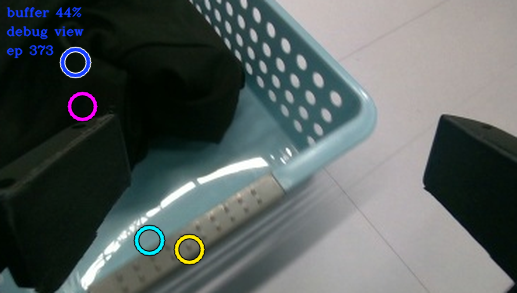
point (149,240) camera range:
19 centimeters
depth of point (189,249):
11 centimeters
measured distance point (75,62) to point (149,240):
11 centimeters
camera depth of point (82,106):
15 centimeters
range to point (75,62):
15 centimeters
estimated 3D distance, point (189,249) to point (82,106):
9 centimeters
